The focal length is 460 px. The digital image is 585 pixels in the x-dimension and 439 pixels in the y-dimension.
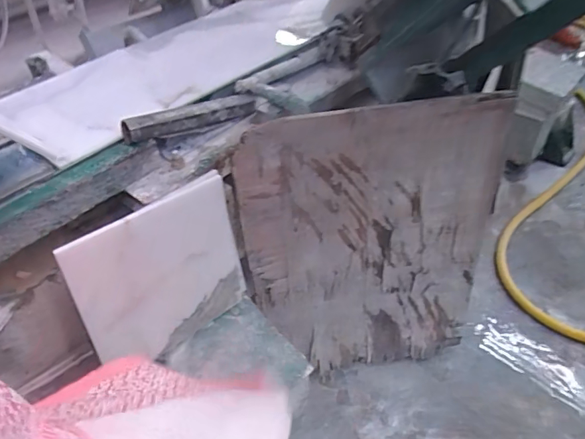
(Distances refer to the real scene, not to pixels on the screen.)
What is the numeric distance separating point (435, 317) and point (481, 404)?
0.25m

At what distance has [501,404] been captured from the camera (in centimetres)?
119.9

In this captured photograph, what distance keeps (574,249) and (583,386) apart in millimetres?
538

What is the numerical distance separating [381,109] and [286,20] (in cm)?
42.1

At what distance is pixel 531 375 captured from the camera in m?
1.26

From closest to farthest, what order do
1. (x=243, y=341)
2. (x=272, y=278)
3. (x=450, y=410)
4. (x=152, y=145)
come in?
(x=152, y=145), (x=243, y=341), (x=272, y=278), (x=450, y=410)

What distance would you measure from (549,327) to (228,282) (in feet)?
3.29

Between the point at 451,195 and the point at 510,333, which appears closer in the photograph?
the point at 451,195

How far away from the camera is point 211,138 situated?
90.4 cm

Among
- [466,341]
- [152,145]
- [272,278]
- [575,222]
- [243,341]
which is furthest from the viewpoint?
[575,222]

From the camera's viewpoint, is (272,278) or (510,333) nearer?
(272,278)

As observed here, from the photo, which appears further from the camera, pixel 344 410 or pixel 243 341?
pixel 344 410

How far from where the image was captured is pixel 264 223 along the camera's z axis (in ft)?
3.20

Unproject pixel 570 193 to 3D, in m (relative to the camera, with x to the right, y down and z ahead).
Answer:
(1.089, -0.103, 1.810)

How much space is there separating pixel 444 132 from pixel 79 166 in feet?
2.15

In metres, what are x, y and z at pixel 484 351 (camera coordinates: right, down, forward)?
(0.545, 0.375, 1.308)

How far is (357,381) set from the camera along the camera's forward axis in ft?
4.12

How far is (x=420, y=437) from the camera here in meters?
1.15

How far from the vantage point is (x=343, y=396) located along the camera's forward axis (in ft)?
4.02

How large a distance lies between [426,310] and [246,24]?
84.1cm

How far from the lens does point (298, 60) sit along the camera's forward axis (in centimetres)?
104.0

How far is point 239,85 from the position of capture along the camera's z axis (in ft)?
3.00

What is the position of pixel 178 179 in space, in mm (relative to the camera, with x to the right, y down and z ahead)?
(-200, -70, 809)
